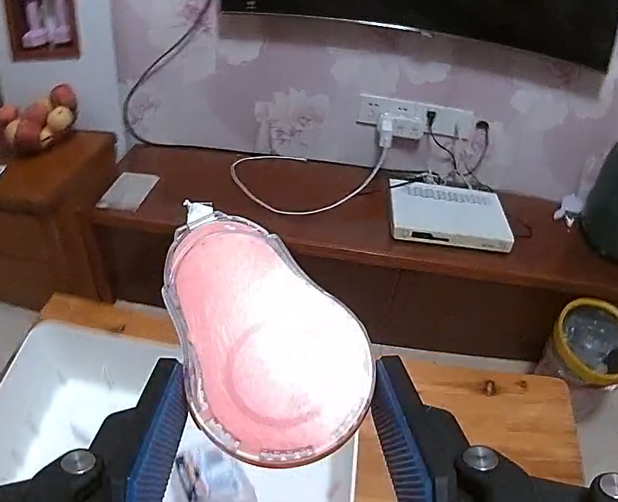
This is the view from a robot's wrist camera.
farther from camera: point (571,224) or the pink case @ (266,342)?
point (571,224)
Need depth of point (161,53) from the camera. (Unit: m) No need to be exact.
1.24 metres
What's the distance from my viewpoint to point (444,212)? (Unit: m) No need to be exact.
1.18 metres
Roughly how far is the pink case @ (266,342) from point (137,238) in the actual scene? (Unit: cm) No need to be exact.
119 centimetres
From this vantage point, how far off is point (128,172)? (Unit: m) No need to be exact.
1.31 metres
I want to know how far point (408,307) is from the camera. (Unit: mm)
1201 millimetres
